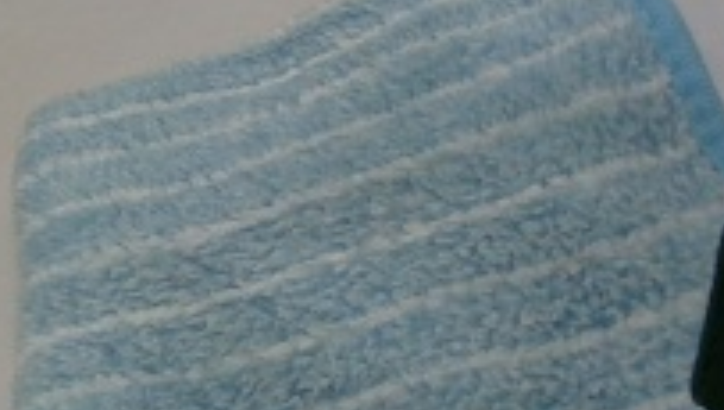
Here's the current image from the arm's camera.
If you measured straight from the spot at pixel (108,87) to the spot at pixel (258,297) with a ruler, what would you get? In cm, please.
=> ~9 centimetres
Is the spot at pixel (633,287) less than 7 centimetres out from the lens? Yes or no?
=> No
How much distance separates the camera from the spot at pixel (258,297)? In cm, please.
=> ~17 centimetres
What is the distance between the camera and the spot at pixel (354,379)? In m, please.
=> ~0.15 metres
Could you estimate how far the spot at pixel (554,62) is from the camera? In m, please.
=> ~0.19 metres
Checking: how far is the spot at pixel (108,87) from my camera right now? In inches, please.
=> ~9 inches
